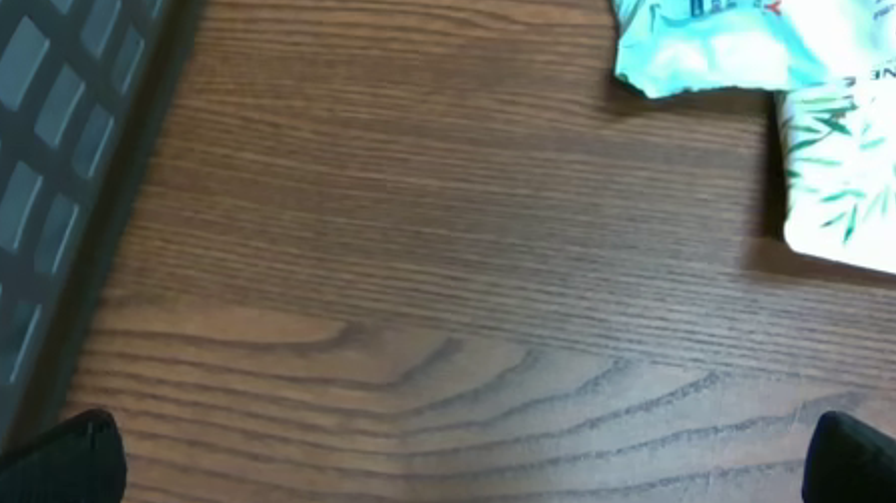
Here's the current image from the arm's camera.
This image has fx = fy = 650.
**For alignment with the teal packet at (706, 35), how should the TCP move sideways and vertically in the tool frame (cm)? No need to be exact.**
right by 10 cm; up by 3 cm

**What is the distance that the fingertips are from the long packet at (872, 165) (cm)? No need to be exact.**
20 cm

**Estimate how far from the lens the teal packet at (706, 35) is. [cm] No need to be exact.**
25 cm

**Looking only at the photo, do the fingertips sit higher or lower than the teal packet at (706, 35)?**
lower

